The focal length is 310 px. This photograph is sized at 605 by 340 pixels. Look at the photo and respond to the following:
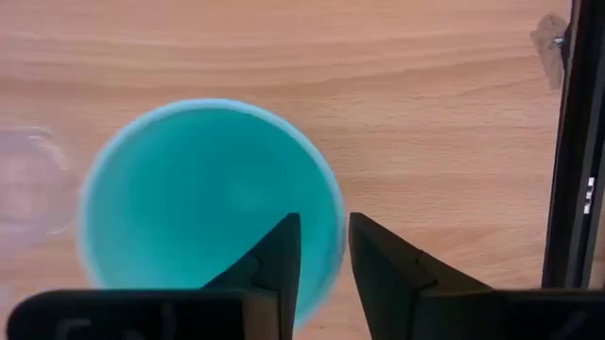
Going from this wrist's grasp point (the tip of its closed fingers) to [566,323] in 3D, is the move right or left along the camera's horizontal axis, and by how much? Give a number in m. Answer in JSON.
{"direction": "right", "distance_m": 0.022}

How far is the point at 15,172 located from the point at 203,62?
0.134 meters

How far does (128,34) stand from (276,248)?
172 mm

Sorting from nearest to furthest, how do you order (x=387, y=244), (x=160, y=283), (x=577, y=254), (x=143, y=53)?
1. (x=387, y=244)
2. (x=160, y=283)
3. (x=143, y=53)
4. (x=577, y=254)

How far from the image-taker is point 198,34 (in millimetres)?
177

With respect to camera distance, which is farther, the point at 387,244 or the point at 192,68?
the point at 192,68

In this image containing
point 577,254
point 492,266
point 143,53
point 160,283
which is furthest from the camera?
point 577,254

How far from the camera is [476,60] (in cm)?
18.4

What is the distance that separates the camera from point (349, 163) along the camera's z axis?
190mm

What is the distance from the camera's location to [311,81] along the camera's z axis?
182mm

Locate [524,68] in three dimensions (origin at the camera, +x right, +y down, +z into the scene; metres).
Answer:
(0.136, -0.064, 0.186)

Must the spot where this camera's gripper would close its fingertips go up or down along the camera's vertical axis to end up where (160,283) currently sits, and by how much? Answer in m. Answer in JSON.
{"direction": "down", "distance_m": 0.026}

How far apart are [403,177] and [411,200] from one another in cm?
1.7

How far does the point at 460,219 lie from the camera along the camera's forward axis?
19.8 cm

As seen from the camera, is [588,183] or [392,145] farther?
[588,183]

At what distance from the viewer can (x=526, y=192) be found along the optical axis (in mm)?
197

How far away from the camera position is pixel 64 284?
0.196m

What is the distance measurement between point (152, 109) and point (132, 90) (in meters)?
0.016

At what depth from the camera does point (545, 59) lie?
0.186 metres

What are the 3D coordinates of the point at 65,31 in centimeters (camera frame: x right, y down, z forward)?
(-13.9, -8.3, 17.8)

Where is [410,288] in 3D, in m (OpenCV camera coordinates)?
(0.022, 0.023, 0.062)

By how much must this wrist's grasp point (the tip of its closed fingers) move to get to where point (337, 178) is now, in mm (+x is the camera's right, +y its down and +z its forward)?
(11, -14, 82)

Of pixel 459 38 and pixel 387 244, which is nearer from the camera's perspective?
pixel 387 244

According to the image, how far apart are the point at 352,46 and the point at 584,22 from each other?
5.97 inches

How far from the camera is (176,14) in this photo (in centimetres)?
17.6

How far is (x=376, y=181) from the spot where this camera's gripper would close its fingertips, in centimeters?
9.2

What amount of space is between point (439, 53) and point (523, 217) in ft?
0.396
